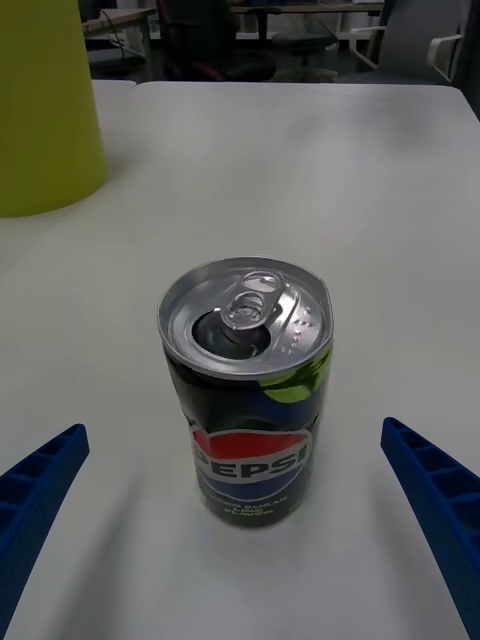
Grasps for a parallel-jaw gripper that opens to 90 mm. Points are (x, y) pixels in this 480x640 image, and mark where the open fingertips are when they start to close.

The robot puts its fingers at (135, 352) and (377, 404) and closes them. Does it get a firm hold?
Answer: Yes

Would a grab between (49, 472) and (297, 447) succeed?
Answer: No

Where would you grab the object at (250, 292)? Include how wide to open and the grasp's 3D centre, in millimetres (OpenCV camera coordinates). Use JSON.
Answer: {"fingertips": [[142, 377], [353, 368]], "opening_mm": 72, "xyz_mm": [3, 18, 134]}

